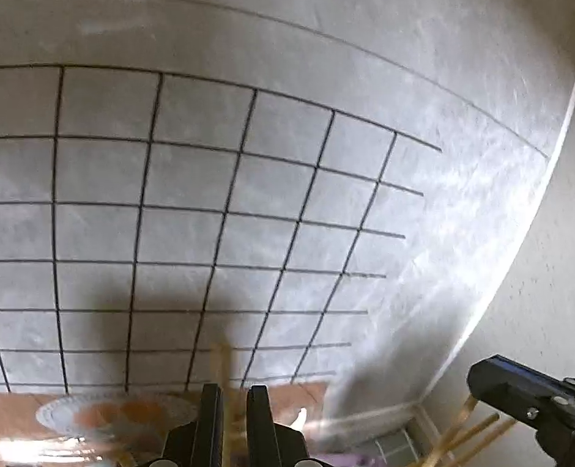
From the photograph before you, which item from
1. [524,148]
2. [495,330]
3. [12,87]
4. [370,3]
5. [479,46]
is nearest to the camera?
[12,87]

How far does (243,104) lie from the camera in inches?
6.18

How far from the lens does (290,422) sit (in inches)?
11.14

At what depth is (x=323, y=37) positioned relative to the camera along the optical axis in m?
0.15

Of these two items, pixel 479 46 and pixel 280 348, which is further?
pixel 280 348

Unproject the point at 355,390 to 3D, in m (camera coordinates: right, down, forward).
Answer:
(0.063, 0.135, 0.308)

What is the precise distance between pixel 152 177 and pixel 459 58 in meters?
0.18

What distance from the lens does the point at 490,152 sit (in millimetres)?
230

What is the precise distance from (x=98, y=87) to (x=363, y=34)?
0.12 m

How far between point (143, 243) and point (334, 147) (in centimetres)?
10.4

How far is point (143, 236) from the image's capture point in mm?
168

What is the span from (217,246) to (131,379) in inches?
4.15

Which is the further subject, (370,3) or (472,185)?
(472,185)

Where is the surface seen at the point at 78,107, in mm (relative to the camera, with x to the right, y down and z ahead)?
(-80, -54, 129)

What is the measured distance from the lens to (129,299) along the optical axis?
0.18m

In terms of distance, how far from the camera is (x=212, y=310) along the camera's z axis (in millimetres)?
205

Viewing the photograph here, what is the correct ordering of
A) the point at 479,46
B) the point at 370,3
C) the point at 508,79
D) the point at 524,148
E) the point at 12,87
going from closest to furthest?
the point at 12,87 → the point at 370,3 → the point at 479,46 → the point at 508,79 → the point at 524,148

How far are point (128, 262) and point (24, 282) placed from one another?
55 mm

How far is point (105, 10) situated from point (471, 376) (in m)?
0.22

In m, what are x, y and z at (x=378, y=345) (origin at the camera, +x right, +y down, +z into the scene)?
(0.074, 0.086, 0.284)

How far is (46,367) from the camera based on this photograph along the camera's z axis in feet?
0.58

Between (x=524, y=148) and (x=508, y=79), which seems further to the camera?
(x=524, y=148)

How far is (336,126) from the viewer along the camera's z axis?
7.07 inches
